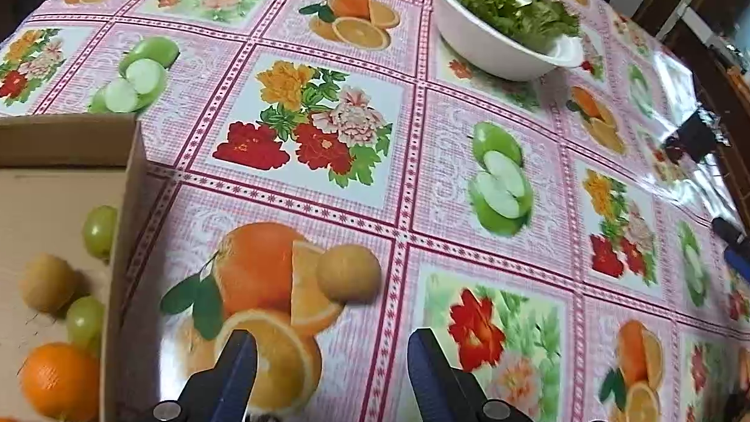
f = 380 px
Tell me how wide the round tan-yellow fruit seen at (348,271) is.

Side to side, the width of the round tan-yellow fruit seen at (348,271) is about 2.8cm.

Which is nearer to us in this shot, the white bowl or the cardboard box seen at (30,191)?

From the camera's viewpoint, the closer of the white bowl and the cardboard box seen at (30,191) is the cardboard box.

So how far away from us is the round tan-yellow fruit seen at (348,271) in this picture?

The z-distance from the camera to the round tan-yellow fruit seen at (348,271) is 15.6cm.

